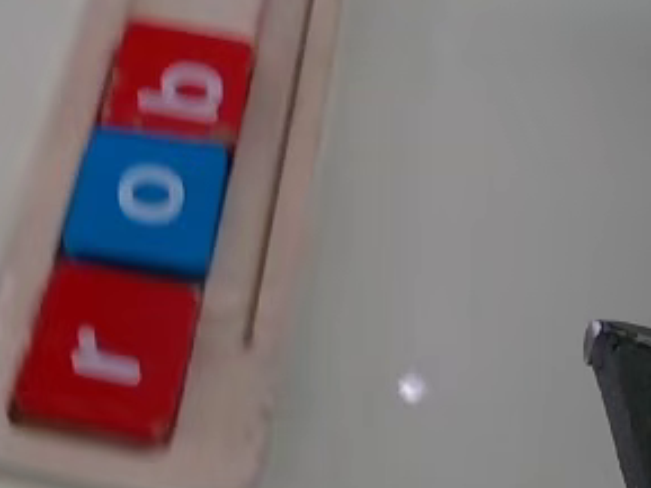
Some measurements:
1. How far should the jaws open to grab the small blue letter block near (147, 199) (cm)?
3.1
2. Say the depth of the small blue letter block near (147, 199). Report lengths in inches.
7.4
